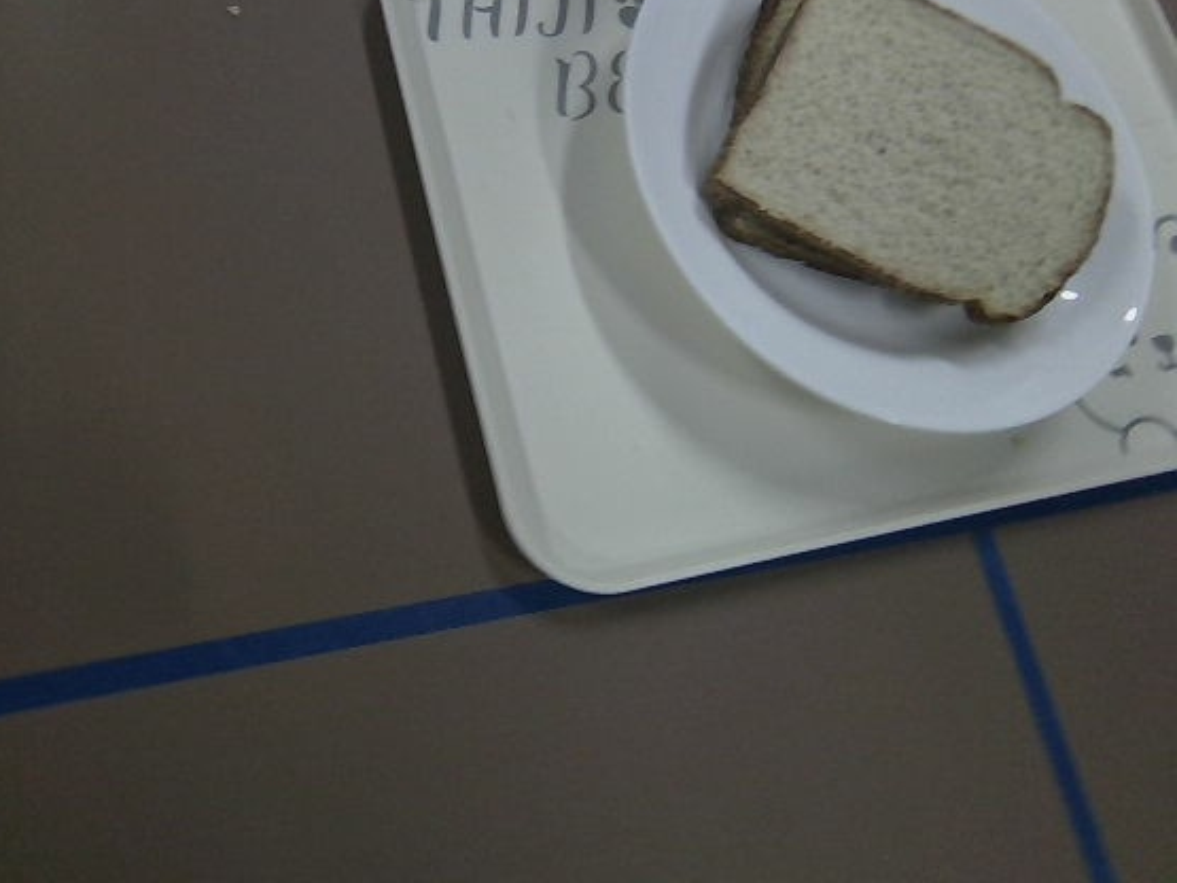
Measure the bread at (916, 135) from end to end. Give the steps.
Real size ≈ 15.0 cm
Edges: (740, 76), (1108, 199)
Size in the image = √((1108 - 740)² + (199 - 76)²) = 388 px
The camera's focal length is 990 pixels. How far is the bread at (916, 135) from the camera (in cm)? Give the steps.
Distance = focal length × real size / size in the image = 990 × 15.0 / 388 = 38.3 cm
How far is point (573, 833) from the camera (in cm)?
30.9
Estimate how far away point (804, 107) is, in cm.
36.4
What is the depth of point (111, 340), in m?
0.322
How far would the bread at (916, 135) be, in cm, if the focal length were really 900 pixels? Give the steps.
Distance = focal length × real size / size in the image = 900 × 15.0 / 388 = 34.8 cm
